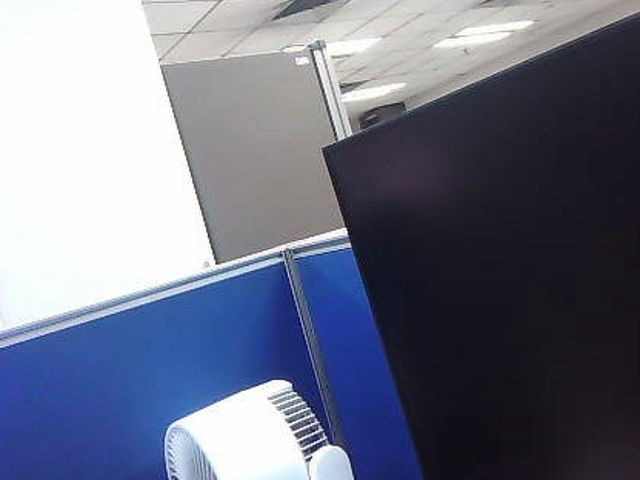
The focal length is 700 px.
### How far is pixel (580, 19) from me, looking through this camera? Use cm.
618.8

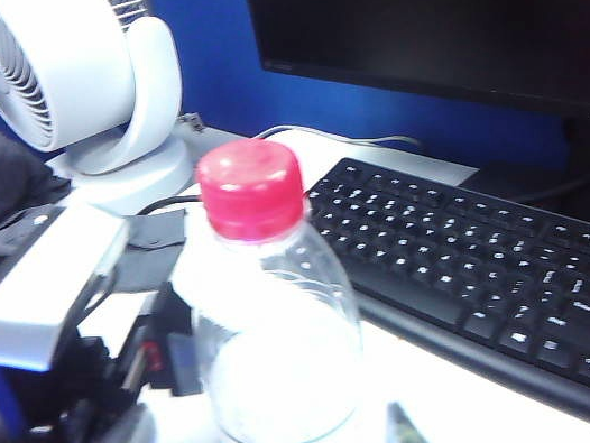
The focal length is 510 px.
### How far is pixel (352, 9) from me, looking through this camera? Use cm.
38.0

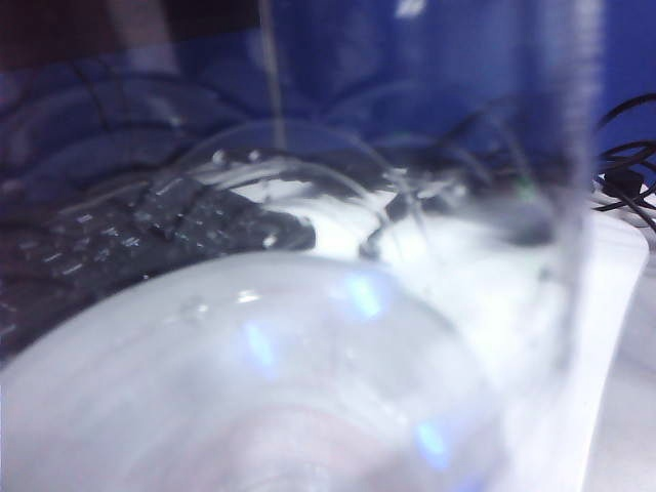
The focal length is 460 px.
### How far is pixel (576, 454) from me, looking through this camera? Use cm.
18.1

